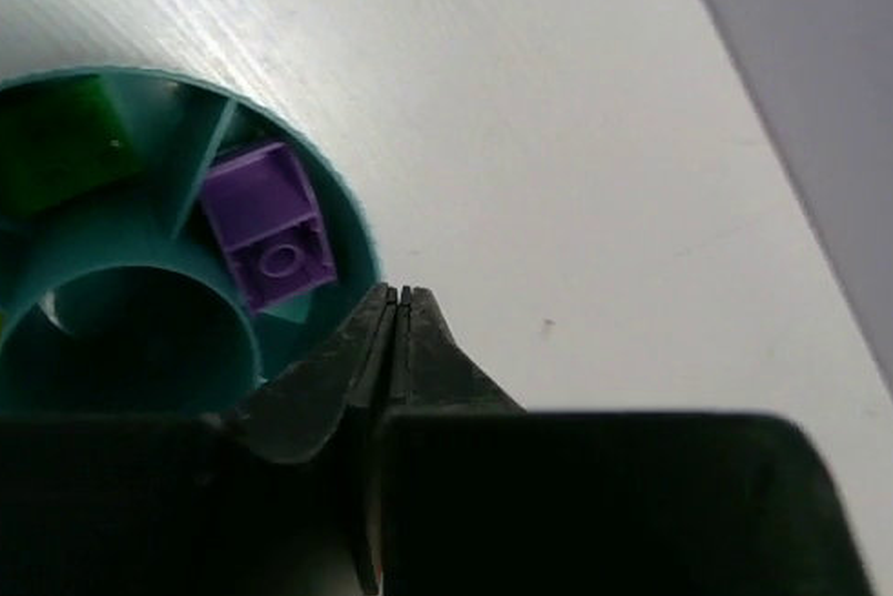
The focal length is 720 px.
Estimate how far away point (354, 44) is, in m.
0.296
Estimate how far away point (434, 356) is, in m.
0.102
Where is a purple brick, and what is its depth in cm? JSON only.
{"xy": [259, 201], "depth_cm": 22.2}
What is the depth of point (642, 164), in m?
0.371
